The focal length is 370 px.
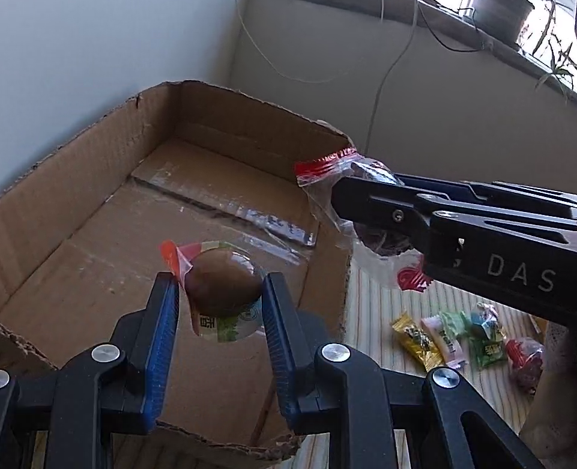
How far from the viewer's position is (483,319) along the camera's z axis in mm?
258

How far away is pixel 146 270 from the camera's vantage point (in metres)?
0.211

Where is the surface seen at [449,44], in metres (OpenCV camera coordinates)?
(0.318, -0.336, 0.579)

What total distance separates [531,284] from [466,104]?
2.285 feet

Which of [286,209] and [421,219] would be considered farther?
[286,209]

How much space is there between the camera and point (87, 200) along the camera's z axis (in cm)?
21.5

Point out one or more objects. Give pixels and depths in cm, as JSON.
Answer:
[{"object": "small round brown snack", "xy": [223, 288], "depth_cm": 11.6}, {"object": "cardboard box", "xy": [84, 174], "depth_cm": 20.4}]

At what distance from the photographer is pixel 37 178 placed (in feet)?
0.526

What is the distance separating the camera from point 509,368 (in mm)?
250

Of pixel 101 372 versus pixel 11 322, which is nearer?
pixel 101 372

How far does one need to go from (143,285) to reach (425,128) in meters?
0.652

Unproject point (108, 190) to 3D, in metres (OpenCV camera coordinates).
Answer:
(-0.126, -0.030, 0.238)

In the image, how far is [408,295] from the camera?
0.276 m

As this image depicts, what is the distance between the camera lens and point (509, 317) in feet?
0.962

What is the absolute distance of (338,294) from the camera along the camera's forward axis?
0.579ft

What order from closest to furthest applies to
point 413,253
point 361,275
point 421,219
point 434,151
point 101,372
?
point 101,372, point 421,219, point 413,253, point 361,275, point 434,151

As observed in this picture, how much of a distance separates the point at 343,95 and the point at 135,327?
2.183 feet

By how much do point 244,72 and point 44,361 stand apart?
0.674 m
